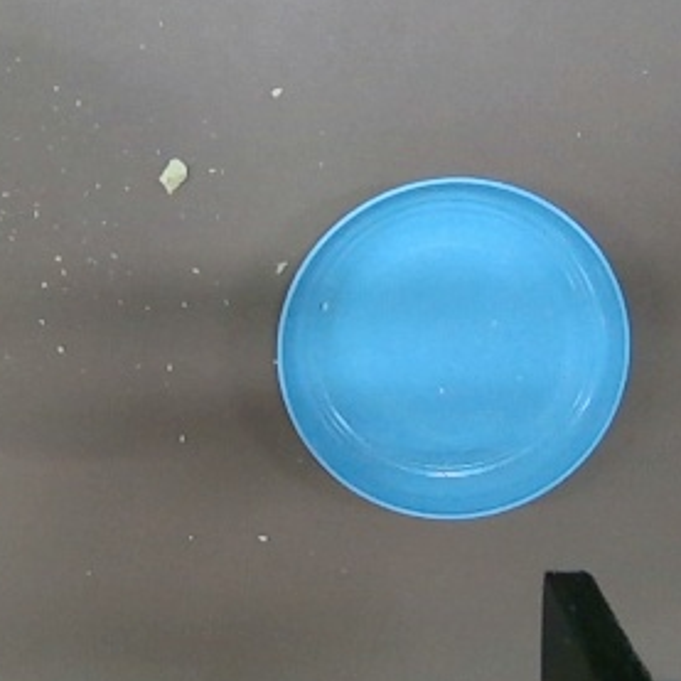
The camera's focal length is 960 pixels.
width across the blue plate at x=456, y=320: 198 mm
